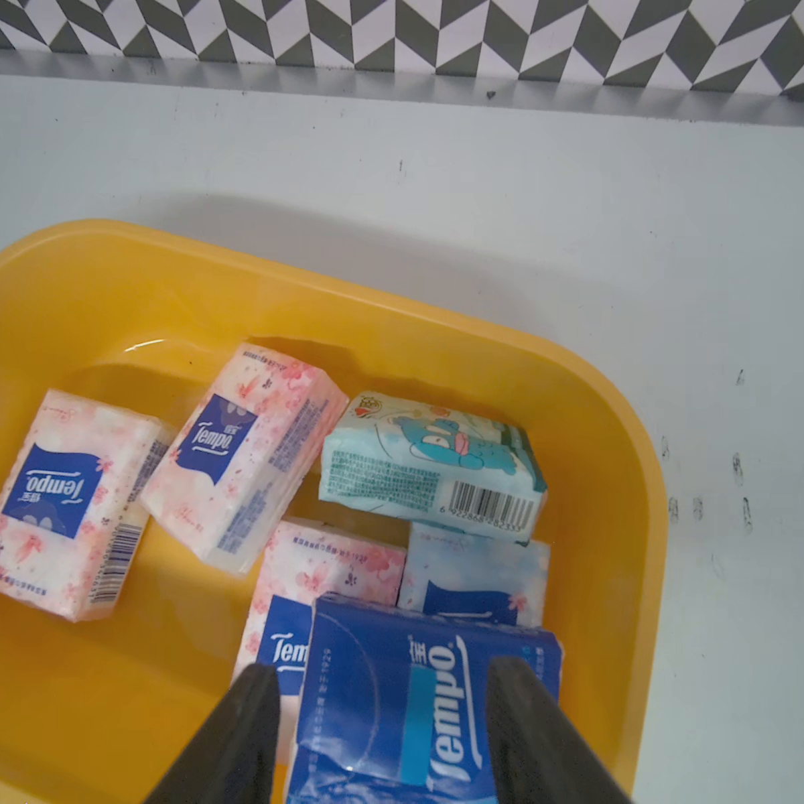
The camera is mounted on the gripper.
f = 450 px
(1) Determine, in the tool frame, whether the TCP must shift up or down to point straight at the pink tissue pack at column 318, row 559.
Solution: The gripper should go down.
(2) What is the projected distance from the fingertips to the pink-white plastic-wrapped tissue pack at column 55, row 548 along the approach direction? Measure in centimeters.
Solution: That'd be 6.8 cm.
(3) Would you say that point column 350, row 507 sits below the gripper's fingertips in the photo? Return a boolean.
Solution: False.
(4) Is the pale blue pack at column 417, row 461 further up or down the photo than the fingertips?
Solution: In the photo, the pale blue pack at column 417, row 461 appears further up.
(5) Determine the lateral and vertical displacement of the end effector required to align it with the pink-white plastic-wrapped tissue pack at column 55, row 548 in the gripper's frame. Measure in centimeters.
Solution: Go 11.3 cm left and 3.0 cm down.
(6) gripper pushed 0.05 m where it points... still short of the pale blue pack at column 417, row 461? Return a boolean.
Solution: true
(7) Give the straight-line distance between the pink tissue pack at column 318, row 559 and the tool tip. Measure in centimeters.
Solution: Distance is 6.7 cm.
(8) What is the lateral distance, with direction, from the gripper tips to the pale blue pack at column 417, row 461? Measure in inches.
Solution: Something like 0.8 in right.
